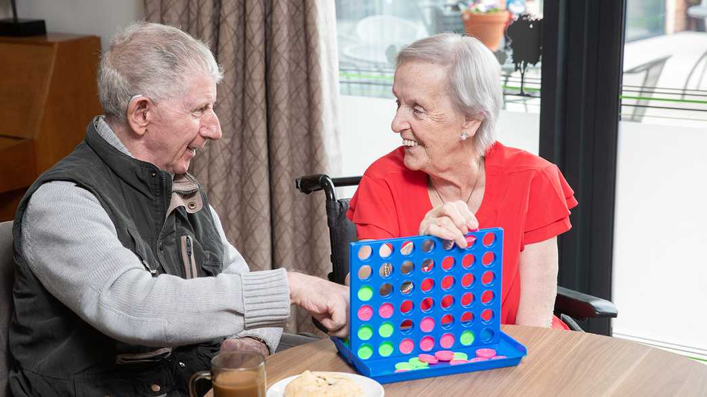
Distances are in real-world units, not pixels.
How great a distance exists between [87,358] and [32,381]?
0.11m

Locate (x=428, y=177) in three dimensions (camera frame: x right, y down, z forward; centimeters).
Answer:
(18, -5, 202)

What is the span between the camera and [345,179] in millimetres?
2373

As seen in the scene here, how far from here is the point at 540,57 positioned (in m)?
2.78

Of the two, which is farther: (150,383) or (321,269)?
(321,269)

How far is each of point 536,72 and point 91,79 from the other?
178 centimetres

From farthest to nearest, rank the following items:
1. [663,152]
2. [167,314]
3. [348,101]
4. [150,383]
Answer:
[348,101]
[663,152]
[150,383]
[167,314]

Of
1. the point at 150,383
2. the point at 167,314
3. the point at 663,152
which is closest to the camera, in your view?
the point at 167,314

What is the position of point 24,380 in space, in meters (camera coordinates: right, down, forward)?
(-0.64, 0.35, 1.60)

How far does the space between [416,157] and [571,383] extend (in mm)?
703

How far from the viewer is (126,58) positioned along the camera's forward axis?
1696mm

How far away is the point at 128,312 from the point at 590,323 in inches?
75.7

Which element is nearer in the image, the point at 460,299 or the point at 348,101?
the point at 460,299

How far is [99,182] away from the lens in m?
1.59

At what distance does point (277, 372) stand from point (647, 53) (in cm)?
182

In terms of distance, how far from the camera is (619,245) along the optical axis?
285 cm

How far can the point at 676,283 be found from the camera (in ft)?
9.13

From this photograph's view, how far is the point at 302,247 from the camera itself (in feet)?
10.2

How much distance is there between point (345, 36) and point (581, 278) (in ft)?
4.09

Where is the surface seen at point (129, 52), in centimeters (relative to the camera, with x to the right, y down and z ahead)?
(-46, -30, 170)

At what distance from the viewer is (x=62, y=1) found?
3.49 m

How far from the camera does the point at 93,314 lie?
4.63ft

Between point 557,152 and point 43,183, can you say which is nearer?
point 43,183
